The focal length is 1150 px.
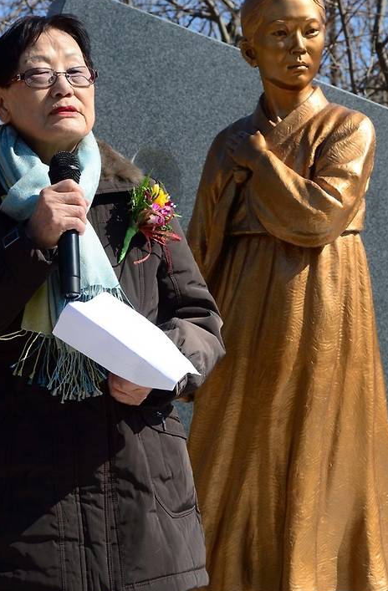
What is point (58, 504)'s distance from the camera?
1978 millimetres

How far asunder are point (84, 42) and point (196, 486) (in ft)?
4.66

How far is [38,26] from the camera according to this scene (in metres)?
2.22

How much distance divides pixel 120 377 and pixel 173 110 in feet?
10.1

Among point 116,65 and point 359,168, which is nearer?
point 359,168

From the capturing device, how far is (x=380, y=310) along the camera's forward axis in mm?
5092

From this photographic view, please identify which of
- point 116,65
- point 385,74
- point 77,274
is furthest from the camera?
point 385,74

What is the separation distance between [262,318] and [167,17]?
21.1ft

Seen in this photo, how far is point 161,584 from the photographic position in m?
2.02

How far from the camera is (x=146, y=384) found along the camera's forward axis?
1928mm

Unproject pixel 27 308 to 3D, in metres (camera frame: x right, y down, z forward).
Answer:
(-0.29, 0.02, 2.02)

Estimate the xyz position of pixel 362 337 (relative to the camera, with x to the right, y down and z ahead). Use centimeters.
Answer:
(48, 12, 327)

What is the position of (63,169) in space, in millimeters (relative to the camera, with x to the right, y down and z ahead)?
(-230, -222, 2032)

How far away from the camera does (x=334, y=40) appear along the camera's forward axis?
27.5 feet

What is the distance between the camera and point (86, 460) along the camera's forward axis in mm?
2016

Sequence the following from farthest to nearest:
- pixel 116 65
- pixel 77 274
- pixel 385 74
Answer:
pixel 385 74, pixel 116 65, pixel 77 274

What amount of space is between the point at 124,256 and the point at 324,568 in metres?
1.34

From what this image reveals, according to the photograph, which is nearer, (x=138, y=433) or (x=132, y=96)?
(x=138, y=433)

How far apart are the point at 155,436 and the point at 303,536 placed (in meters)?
1.10

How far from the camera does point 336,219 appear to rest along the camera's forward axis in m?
3.12

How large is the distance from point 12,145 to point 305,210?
1153 millimetres

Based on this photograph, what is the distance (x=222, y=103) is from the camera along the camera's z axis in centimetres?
498

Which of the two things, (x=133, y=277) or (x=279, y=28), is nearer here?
(x=133, y=277)
